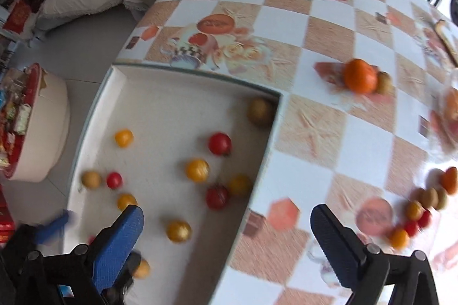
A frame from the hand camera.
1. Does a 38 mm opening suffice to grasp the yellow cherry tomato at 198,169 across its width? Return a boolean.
true
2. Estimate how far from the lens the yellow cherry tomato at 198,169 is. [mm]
177 mm
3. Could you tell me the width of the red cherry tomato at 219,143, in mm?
21 mm
